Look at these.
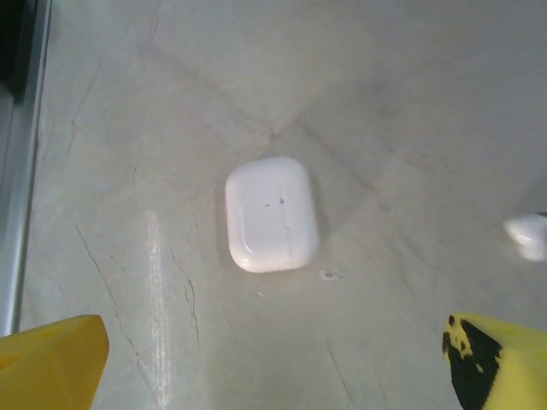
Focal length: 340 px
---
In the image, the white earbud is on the right.
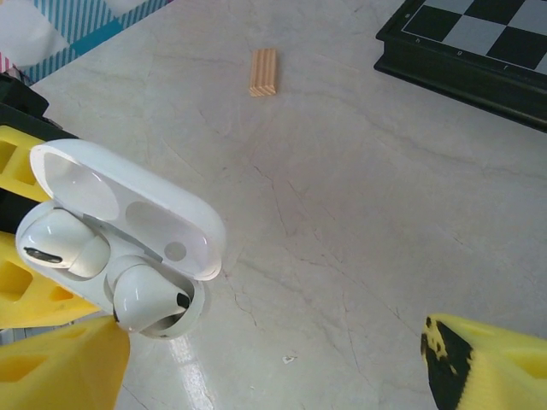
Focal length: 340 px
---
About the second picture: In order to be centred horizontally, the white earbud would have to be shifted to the right.
